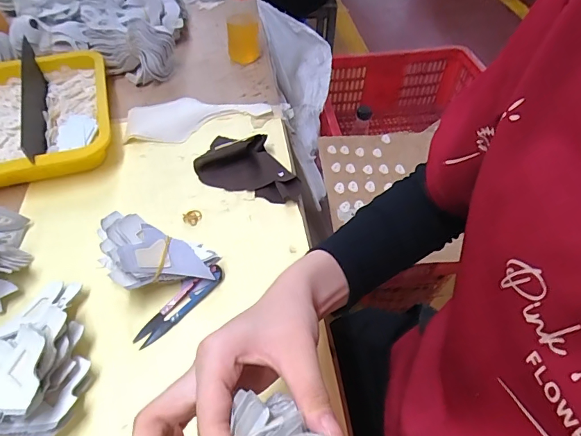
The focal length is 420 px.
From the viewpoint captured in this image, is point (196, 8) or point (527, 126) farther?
point (196, 8)

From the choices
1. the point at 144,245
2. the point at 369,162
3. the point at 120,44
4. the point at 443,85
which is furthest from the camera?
the point at 443,85

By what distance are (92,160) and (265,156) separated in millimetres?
207

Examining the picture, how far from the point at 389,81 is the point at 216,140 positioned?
0.816 m

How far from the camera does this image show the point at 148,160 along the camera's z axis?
0.516 metres

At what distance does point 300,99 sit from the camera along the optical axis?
892mm

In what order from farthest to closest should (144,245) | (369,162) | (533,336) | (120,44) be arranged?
1. (369,162)
2. (120,44)
3. (144,245)
4. (533,336)

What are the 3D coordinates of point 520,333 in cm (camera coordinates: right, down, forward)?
(13.0, 6.5, 24.5)

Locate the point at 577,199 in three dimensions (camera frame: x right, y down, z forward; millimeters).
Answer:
(144, -9, 221)

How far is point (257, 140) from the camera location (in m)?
0.502

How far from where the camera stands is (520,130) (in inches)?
10.08

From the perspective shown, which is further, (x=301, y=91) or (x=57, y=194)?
(x=301, y=91)

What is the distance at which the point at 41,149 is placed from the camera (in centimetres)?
49.1

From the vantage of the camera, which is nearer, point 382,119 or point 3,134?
point 3,134

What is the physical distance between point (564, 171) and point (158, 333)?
32.1cm

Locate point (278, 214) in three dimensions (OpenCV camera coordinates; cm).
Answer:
(-1.4, -0.4, 46.9)

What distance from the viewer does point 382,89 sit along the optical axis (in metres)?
1.187

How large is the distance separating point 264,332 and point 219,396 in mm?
44

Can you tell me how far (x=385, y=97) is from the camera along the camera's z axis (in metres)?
1.209

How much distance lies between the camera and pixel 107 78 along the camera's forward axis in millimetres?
616

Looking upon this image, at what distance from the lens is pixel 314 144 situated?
90.2cm

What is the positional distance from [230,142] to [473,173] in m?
0.301

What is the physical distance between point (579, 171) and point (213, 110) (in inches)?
17.95
